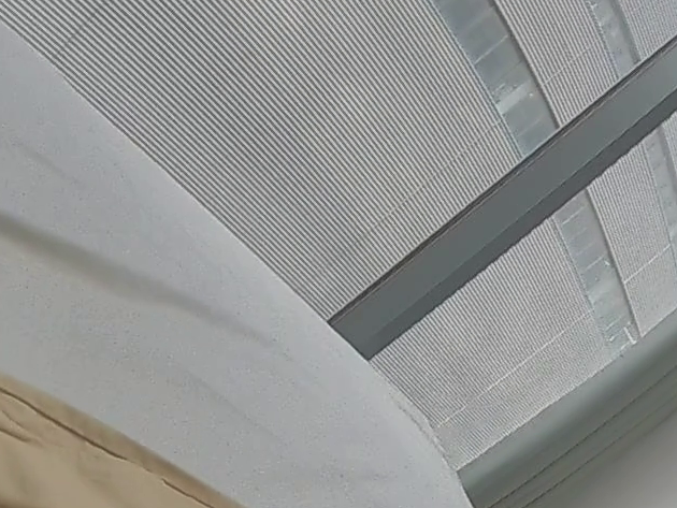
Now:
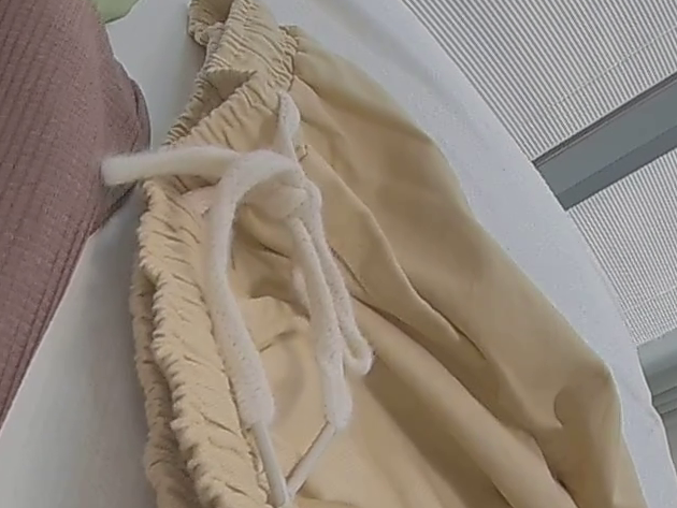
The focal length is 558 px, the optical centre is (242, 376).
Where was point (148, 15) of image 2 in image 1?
out of view
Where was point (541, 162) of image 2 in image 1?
[355, 305]
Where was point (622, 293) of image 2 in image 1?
[447, 415]
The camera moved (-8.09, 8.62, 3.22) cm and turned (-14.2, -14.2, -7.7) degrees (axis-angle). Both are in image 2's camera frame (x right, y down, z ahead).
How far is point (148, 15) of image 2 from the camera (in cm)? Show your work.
Same point in image 1: out of view, so can't triangulate
Estimated depth ~ 20.7 cm
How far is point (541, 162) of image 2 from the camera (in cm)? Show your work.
Same point in image 1: (355, 305)
Lens distortion: too large to triangulate
Estimated depth ~ 128.7 cm
